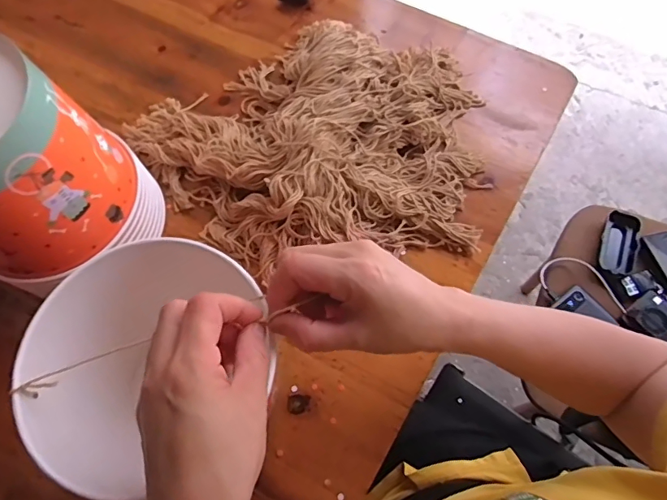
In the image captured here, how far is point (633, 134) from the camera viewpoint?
130.1 centimetres

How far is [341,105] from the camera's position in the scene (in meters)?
0.48

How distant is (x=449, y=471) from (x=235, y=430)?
33.7cm

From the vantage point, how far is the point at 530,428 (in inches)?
24.87

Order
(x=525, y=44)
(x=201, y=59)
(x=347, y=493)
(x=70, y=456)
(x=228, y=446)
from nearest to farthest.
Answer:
1. (x=228, y=446)
2. (x=70, y=456)
3. (x=347, y=493)
4. (x=201, y=59)
5. (x=525, y=44)

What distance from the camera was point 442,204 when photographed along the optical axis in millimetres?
466

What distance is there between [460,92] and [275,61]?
0.22 m

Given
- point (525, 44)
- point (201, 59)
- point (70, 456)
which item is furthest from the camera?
point (525, 44)

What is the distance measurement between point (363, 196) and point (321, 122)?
8.3 cm

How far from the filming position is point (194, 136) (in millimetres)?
498

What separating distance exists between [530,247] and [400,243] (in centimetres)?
85.3

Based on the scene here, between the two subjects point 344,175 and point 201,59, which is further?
point 201,59

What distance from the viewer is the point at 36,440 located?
28.9 cm

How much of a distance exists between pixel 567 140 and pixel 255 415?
1338mm

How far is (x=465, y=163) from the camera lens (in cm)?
48.5

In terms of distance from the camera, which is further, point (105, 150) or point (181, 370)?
point (105, 150)

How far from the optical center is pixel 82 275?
0.34 m

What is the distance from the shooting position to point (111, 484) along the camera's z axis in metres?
0.28

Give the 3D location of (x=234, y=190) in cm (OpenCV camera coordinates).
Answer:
(-10.3, -6.2, 48.8)

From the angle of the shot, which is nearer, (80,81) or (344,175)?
(344,175)

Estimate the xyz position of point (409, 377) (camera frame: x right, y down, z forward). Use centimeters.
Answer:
(6.7, 11.3, 41.7)

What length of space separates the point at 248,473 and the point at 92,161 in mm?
275

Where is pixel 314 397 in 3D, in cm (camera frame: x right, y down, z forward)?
(-1.7, 13.0, 41.5)
